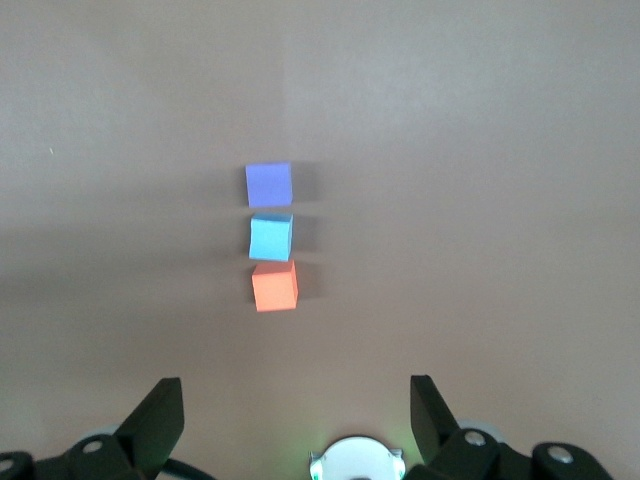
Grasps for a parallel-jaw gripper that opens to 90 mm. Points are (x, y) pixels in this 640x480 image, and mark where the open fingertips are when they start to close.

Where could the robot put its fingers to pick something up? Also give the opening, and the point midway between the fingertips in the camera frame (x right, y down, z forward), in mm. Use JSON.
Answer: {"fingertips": [[244, 184], [299, 181]], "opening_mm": 85, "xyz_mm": [-77, -89, 589]}

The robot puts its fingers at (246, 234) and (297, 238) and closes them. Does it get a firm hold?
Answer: Yes

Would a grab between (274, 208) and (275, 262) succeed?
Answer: Yes

